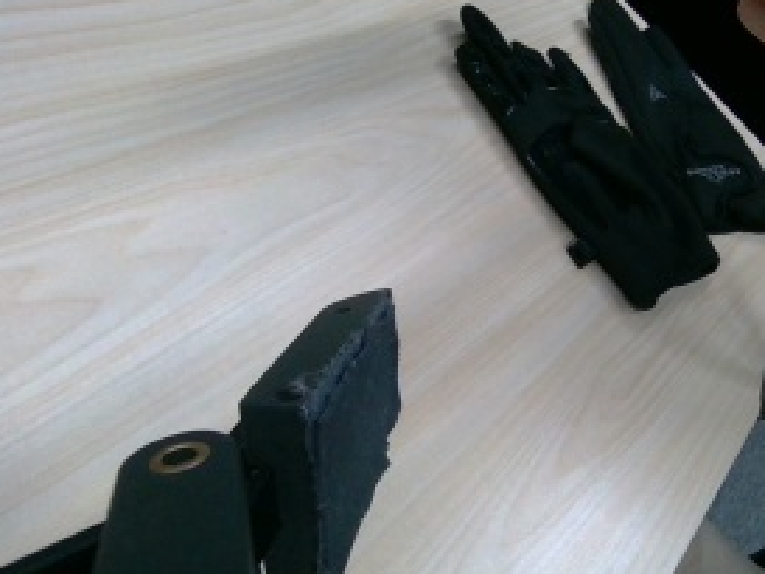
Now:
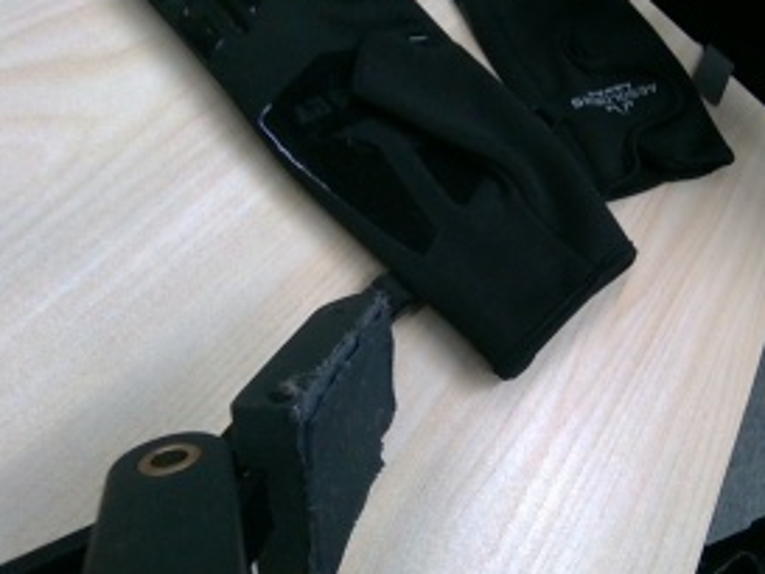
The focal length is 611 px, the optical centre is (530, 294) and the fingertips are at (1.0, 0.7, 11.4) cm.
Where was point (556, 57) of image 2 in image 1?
[678, 144]
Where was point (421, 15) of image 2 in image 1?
[604, 109]
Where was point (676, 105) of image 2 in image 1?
[752, 183]
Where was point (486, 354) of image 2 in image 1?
[628, 295]
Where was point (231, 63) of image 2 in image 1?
[512, 121]
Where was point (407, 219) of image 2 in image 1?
[593, 215]
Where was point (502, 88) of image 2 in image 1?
[647, 155]
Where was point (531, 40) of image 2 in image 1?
[663, 132]
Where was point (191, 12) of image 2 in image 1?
[497, 93]
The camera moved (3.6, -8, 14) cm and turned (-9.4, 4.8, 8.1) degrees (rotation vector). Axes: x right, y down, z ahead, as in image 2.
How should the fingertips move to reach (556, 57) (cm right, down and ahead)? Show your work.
Match in image 1: (678, 144)
Lens distortion: small
Without the rotation = (678, 144) rotated by (9.4, -4.8, -8.1) degrees = (601, 19)
Shift in x = 601 − 556 = 45 px
Pixels from centre = 601 − 530 = 71 px
Depth = (focal length × move right − pixels from centre × move ahead) / shift = (611 × 3.6 − 71 × 14) / 45 = (2199.6 − 994) / 45 = 1205.6 / 45 = 26.8 cm
Right of the camera = (x − centre x) × depth / focal length = (556 − 530) × 26.8 / 611 = 1.1 cm
Down from the camera = (y − centre y) × depth / focal length = (57 − 294) × 26.8 / 611 = -10.4 cm
From the fingertips = (right, down, depth) − fingertips = (1.1, -10.4, 26.8) − (1.0, 0.7, 11.4) = (0.1, -11.1, 15.4) cm
Is that point where the fingertips would close? no
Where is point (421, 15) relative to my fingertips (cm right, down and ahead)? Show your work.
Match in image 1: (604, 109)
Lens distortion: small
Without the rotation = (604, 109) rotated by (9.4, -4.8, -8.1) degrees = (520, -11)
Shift in x = 520 − 421 = 99 px
Pixels from centre = 520 − 530 = -10 px
Depth = (focal length × move right − pixels from centre × move ahead) / shift = (611 × 3.6 − (-10) × 14) / 99 = (2199.6 − (-140)) / 99 = 2339.6 / 99 = 23.6 cm
Right of the camera = (x − centre x) × depth / focal length = (421 − 530) × 23.6 / 611 = -4.2 cm
Down from the camera = (y − centre y) × depth / focal length = (15 − 294) × 23.6 / 611 = -10.8 cm
From the fingertips = (right, down, depth) − fingertips = (-4.2, -10.8, 23.6) − (1.0, 0.7, 11.4) = (-5.2, -11.5, 12.2) cm
Is that point where the fingertips would close? no
